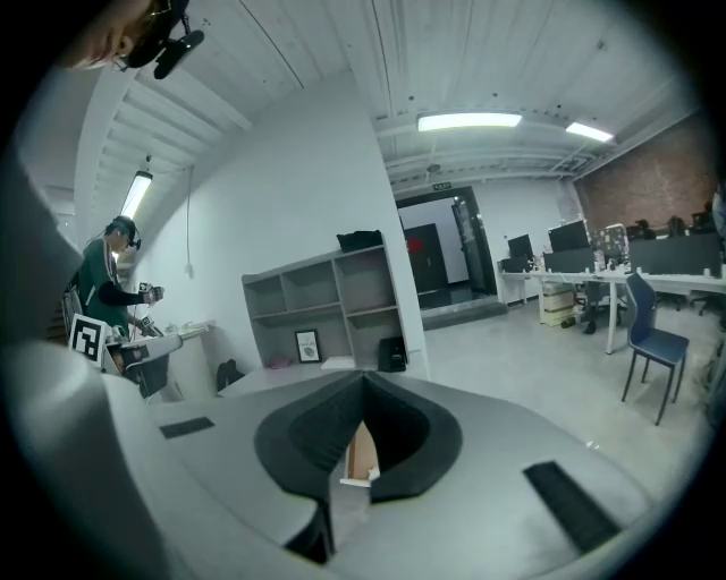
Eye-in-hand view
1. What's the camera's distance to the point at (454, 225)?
approx. 377 cm
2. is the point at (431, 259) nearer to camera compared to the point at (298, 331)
no
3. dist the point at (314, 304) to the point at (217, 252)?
approx. 98 cm
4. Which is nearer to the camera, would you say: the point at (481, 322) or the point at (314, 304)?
the point at (314, 304)
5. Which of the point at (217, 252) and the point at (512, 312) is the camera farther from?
the point at (512, 312)
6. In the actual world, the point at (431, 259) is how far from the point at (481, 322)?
approx. 179 cm
